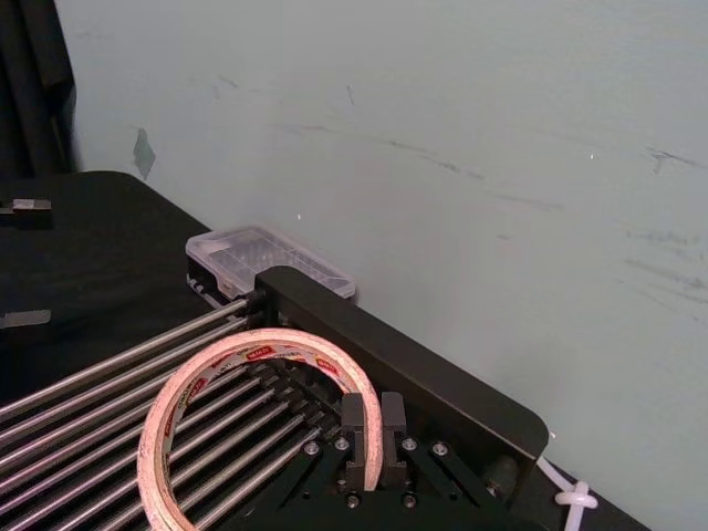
| the spot at (27, 181) z-depth | 62.3 centimetres |
| which nearer the spot at (128, 419) vs the spot at (138, 297) | The spot at (128, 419) |
| more remote of the spot at (310, 306) and the spot at (79, 345) | The spot at (79, 345) |
| deeper object, the spot at (259, 453) vs the spot at (99, 102) | The spot at (99, 102) |
| the spot at (138, 297) → the spot at (310, 306) length | 22.3 centimetres |
| direct distance the spot at (79, 345)–the spot at (99, 102) | 52.3 centimetres |
